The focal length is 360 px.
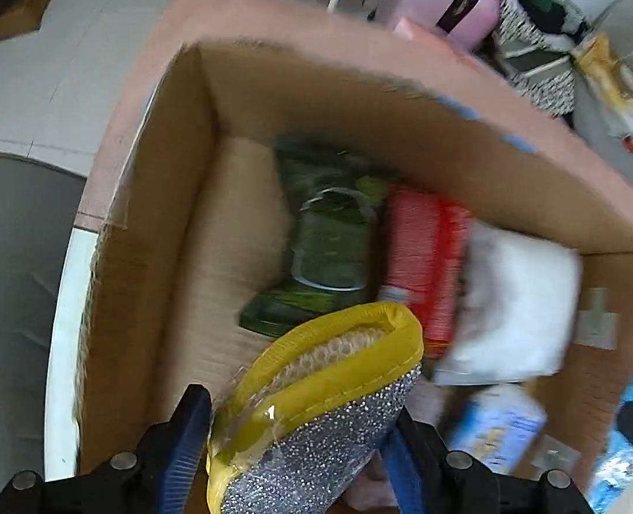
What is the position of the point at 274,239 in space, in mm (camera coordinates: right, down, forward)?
(-27, -12, 233)

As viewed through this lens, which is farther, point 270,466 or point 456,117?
point 456,117

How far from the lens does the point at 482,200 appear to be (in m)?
0.23

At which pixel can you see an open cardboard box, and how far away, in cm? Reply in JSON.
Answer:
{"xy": [192, 204], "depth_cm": 21.8}

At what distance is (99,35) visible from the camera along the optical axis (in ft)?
2.87

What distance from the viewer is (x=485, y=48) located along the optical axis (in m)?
0.71

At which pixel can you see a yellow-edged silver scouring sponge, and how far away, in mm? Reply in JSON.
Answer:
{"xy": [319, 424], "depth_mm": 87}

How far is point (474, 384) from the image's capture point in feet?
0.72

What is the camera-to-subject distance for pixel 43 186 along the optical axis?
0.22 metres

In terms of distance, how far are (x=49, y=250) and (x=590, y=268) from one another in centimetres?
46.0

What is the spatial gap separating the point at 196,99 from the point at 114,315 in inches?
4.49

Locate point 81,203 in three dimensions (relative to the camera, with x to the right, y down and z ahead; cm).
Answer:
(-16.9, -4.4, 21.8)

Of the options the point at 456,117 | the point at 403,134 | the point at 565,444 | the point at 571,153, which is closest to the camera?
the point at 456,117

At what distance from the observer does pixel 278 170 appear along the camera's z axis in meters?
0.21

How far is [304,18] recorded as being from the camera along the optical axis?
0.26 meters

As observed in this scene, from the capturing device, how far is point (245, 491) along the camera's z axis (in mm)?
86

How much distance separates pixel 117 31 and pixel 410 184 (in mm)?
1206

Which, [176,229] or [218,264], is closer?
[176,229]

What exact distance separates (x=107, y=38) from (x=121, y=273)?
122.1cm
